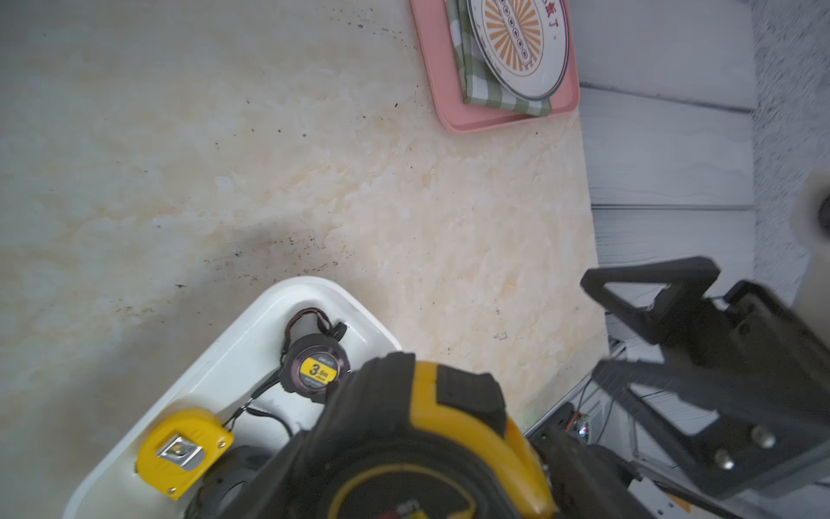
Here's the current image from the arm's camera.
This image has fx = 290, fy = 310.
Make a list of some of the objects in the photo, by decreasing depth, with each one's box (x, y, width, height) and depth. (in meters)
- white patterned plate: [467, 0, 102, 100]; 0.402 m
- green checkered cloth: [446, 0, 105, 116]; 0.378 m
- pink tray: [410, 0, 170, 134]; 0.355 m
- small black tape measure: [279, 308, 71, 95]; 0.279 m
- white plastic tray: [63, 276, 338, 243]; 0.275 m
- yellow tape measure: [136, 409, 97, 91]; 0.240 m

